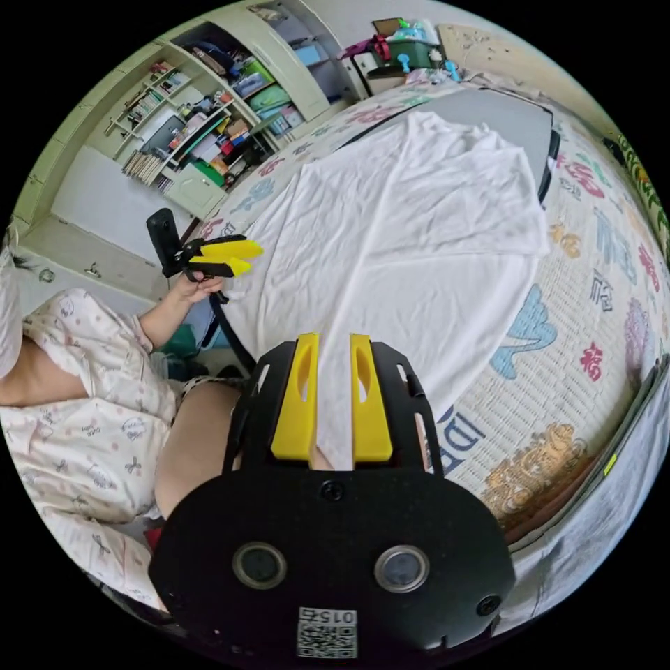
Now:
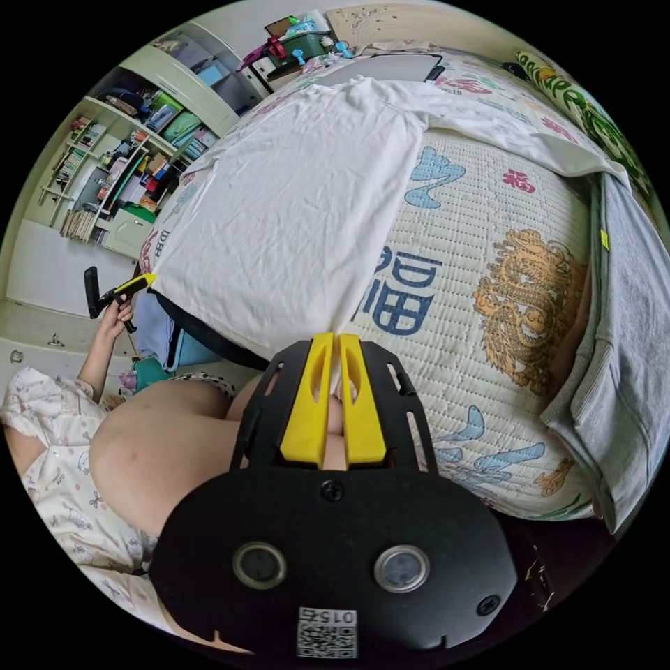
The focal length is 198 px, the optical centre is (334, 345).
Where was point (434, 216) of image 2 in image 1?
[504, 390]
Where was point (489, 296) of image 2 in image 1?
[501, 474]
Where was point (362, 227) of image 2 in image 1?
[441, 383]
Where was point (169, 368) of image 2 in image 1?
[203, 347]
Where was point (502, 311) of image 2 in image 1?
[502, 487]
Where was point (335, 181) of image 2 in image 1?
[436, 305]
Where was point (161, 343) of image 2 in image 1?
[202, 324]
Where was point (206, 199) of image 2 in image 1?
[285, 220]
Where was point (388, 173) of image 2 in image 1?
[489, 322]
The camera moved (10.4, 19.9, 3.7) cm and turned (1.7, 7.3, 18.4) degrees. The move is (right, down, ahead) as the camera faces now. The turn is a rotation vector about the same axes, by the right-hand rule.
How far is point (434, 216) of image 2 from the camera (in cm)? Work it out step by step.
In image 1: (504, 390)
Lens distortion: too large to triangulate
Depth by eye ≈ 25.5 cm
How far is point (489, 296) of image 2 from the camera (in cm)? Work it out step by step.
In image 1: (501, 474)
Lens distortion: too large to triangulate
Depth by eye ≈ 22.0 cm
